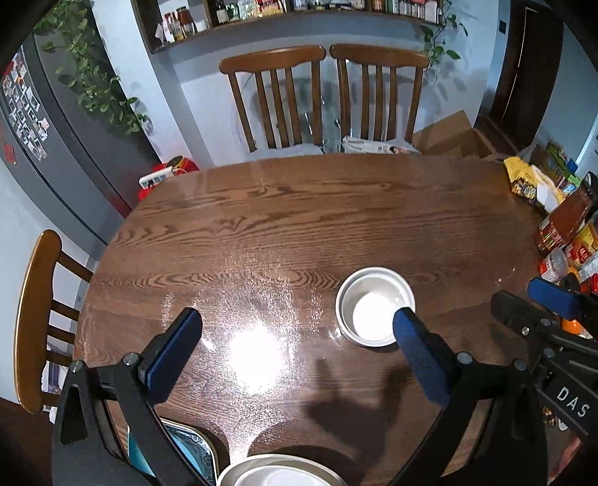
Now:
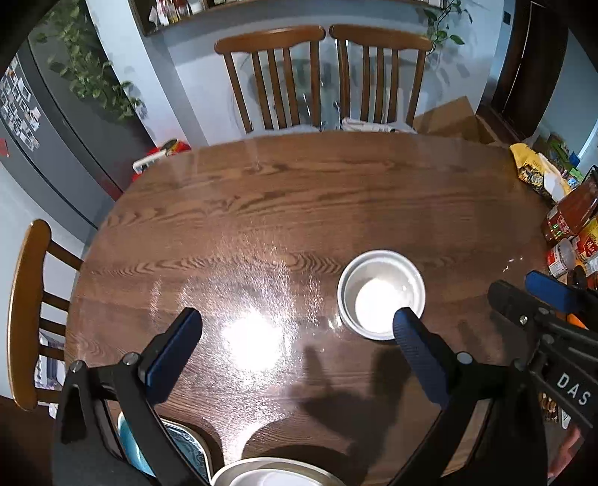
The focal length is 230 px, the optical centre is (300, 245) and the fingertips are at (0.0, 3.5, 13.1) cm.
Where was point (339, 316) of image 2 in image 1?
[338, 327]
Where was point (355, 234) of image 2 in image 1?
[354, 252]
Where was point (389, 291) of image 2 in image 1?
[384, 303]
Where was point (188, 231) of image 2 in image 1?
[197, 249]
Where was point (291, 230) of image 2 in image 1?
[294, 249]
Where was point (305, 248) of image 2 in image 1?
[307, 265]
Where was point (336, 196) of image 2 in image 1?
[336, 217]
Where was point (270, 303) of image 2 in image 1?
[275, 315]
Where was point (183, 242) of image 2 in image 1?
[193, 258]
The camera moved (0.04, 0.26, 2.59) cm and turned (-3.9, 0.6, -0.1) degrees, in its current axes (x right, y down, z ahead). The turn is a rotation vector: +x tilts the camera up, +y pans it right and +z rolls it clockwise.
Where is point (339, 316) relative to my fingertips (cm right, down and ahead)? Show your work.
Match in image 1: (338, 327)
Lens distortion: small
With the camera's turn undone = (338, 327) rotated by (3.9, -0.6, 0.1) degrees = (335, 310)
Shift in y = 310 - 316 = -6 px, too small to triangulate
Estimated depth ~ 24.3 cm
Right of the camera ~ 4.3 cm
Down from the camera ~ 7.9 cm
Offset = (right, down, depth) - fingertips = (4.3, 7.9, 24.3) - (0.0, 3.5, 13.1) = (4.3, 4.4, 11.2) cm
Would the fingertips close on that exact spot? no
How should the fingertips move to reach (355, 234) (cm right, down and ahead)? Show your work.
Match in image 1: (354, 252)
Lens distortion: small
With the camera's turn undone = (354, 252) rotated by (3.9, -0.6, 0.1) degrees = (351, 236)
Shift in x = 351 - 355 = -4 px, too small to triangulate
Estimated depth ~ 28.8 cm
Right of the camera ~ 7.1 cm
Down from the camera ~ -1.4 cm
Offset = (right, down, depth) - fingertips = (7.1, -1.4, 28.8) - (0.0, 3.5, 13.1) = (7.1, -4.9, 15.7) cm
Would the fingertips close on that exact spot? no
